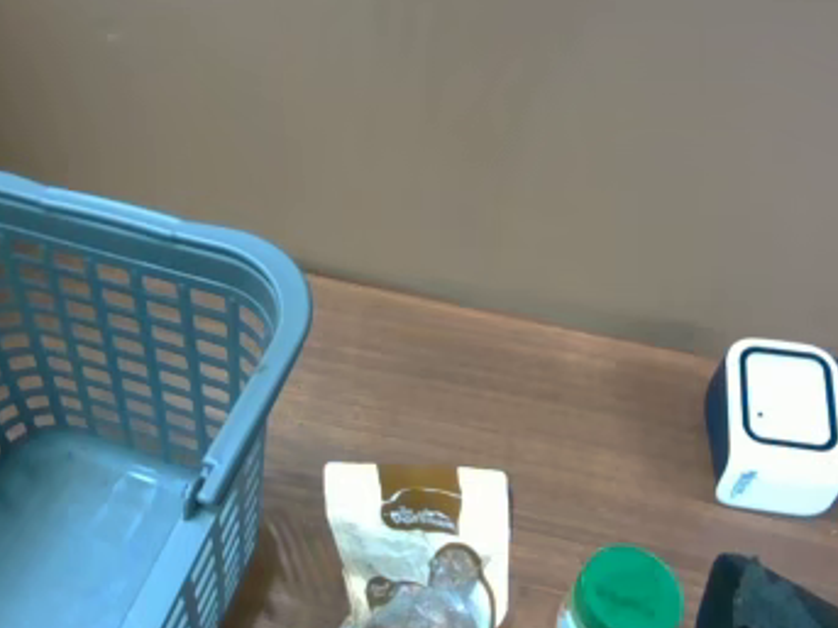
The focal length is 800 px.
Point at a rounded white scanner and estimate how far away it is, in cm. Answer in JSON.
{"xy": [773, 399], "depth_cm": 63.6}
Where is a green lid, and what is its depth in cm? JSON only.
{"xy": [626, 587], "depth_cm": 52.9}
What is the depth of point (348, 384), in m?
0.758
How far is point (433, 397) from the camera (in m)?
0.745
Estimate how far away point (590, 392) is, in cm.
74.4
